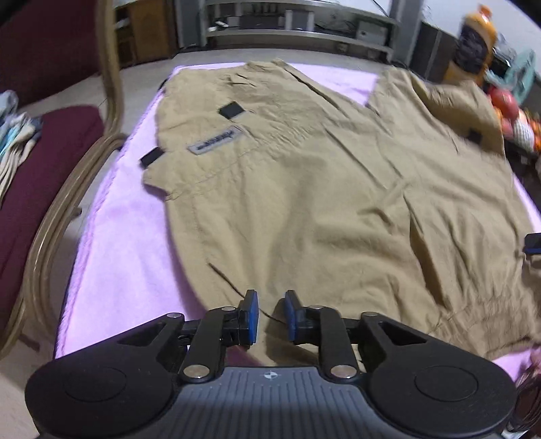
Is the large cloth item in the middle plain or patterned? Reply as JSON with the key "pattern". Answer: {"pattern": "plain"}
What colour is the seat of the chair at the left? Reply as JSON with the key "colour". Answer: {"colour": "dark red"}
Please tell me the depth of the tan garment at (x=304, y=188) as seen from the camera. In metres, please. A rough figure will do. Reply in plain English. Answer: The tan garment at (x=304, y=188) lies at roughly 0.21 meters from the camera.
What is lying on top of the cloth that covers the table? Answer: A tan garment
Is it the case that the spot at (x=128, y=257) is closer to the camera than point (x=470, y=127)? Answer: Yes
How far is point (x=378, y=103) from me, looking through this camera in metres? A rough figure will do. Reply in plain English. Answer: The depth of point (x=378, y=103) is 0.33 meters.
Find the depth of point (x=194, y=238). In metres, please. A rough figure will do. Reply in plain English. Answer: Relative to the camera, point (x=194, y=238) sits at a depth of 0.18 meters.
